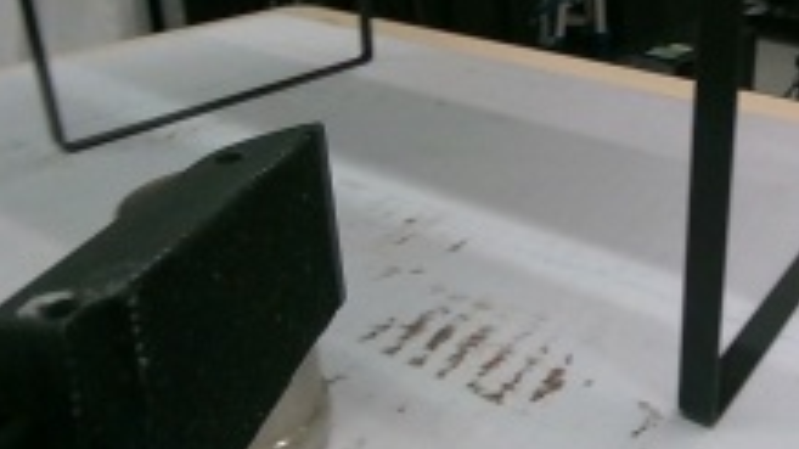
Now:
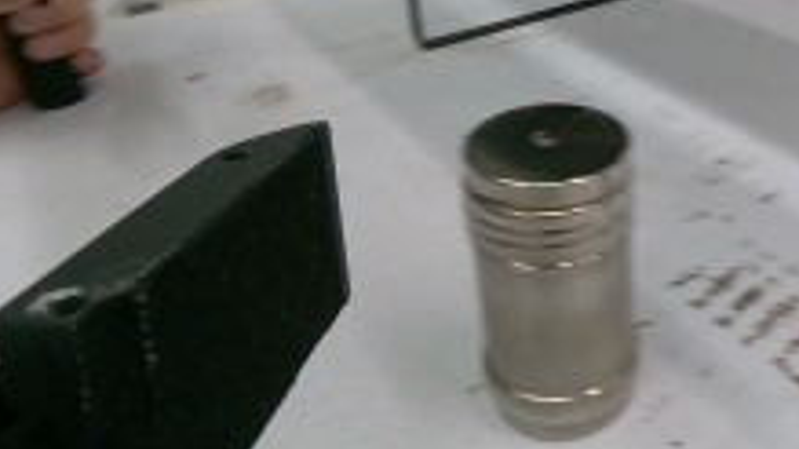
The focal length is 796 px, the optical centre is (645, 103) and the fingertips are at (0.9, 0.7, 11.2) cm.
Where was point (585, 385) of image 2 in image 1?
[275, 437]
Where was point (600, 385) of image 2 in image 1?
[289, 435]
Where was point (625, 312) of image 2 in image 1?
[318, 368]
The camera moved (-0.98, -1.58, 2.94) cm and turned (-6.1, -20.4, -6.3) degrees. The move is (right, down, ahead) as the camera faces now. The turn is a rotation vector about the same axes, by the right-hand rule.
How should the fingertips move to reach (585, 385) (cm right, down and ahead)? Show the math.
Match in image 1: (275, 437)
Lens distortion: small
Corrected for the turn = (275, 437) rotated by (6.1, 20.4, 6.3) degrees = (563, 292)
Parallax in y = 292 − 385 = -93 px
Pixels from centre = 292 − 103 = 189 px
Depth = (focal length × move down − pixels from centre × move ahead) / parallax = (796 × (-1.58) − 189 × 2.94) / (-93) = (-1257.68 − 555.66) / (-93) = -1813.34 / (-93) = 19.5 cm
Right of the camera = (x − centre x) × depth / focal length = (585 − 645) × 19.5 / 796 = -1.5 cm
Down from the camera = (y − centre y) × depth / focal length = (385 − 103) × 19.5 / 796 = 6.9 cm
From the fingertips = (right, down, depth) − fingertips = (-1.5, 6.9, 19.5) − (0.9, 0.7, 11.2) = (-2.4, 6.2, 8.3) cm
Between the fingers? no
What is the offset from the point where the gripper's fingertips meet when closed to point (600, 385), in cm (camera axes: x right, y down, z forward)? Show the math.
Match in image 1: (289, 435)
Lens distortion: small
Corrected for the turn = (289, 435) rotated by (6.1, 20.4, 6.3) degrees = (575, 293)
Parallax in y = 293 − 385 = -92 px
Pixels from centre = 293 − 103 = 190 px
Depth = (focal length × move down − pixels from centre × move ahead) / parallax = (796 × (-1.58) − 190 × 2.94) / (-92) = (-1257.68 − 558.6) / (-92) = -1816.28 / (-92) = 19.7 cm
Right of the camera = (x − centre x) × depth / focal length = (600 − 645) × 19.7 / 796 = -1.1 cm
Down from the camera = (y − centre y) × depth / focal length = (385 − 103) × 19.7 / 796 = 7.0 cm
From the fingertips = (right, down, depth) − fingertips = (-1.1, 7.0, 19.7) − (0.9, 0.7, 11.2) = (-2.0, 6.3, 8.5) cm
Between the fingers? no
